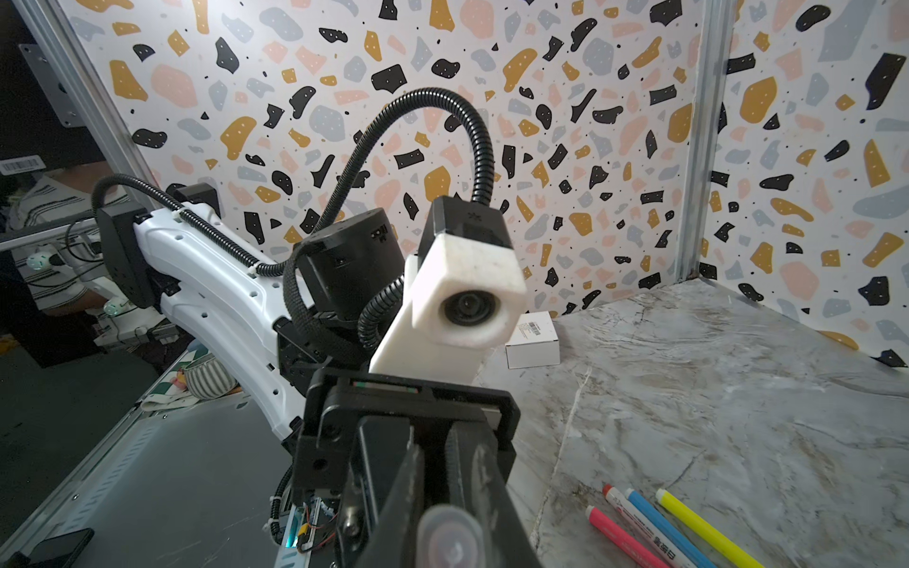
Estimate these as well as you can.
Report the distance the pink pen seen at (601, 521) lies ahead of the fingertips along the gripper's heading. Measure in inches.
Looks like 5.3 in.
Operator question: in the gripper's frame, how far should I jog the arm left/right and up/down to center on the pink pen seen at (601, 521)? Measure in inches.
To center the pink pen seen at (601, 521) on the tool axis, the gripper moves 6.4 in to the right and 10.9 in down.
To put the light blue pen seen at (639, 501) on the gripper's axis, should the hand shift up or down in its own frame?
For pointing at the light blue pen seen at (639, 501), the required vertical shift in gripper coordinates is down.
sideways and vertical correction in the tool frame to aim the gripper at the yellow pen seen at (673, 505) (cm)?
The sideways and vertical offset from the gripper's axis to the yellow pen seen at (673, 505) is 23.9 cm to the right and 26.2 cm down.
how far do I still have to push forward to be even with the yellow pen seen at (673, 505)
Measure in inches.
Around 5.6 in to go.
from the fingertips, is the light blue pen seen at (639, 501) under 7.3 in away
No.
